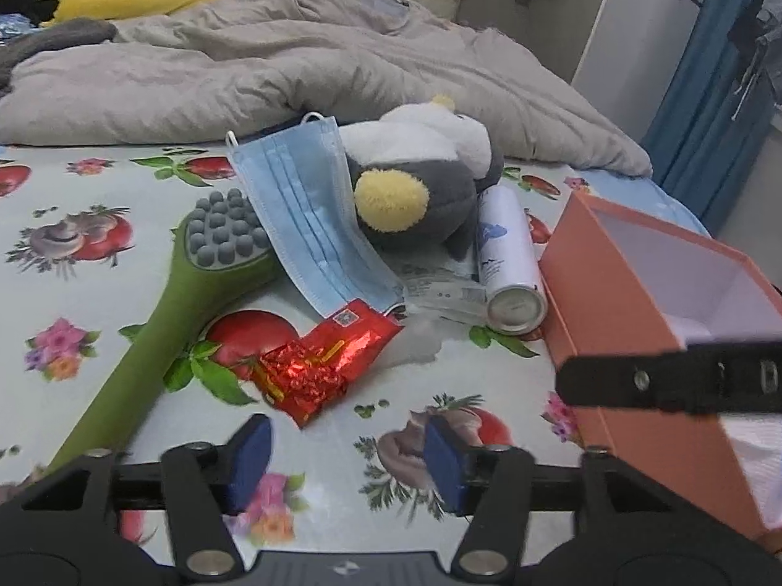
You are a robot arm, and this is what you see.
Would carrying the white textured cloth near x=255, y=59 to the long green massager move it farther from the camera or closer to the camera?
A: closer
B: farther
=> A
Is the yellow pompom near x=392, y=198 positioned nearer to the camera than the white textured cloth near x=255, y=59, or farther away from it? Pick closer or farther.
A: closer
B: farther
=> A
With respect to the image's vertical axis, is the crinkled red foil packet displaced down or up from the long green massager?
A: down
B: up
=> A
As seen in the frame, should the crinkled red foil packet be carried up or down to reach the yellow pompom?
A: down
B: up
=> B
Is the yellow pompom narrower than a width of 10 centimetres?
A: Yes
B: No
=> A
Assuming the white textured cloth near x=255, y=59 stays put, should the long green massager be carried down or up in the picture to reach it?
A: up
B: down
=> A
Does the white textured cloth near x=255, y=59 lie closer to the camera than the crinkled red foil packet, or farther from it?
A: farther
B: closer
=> A
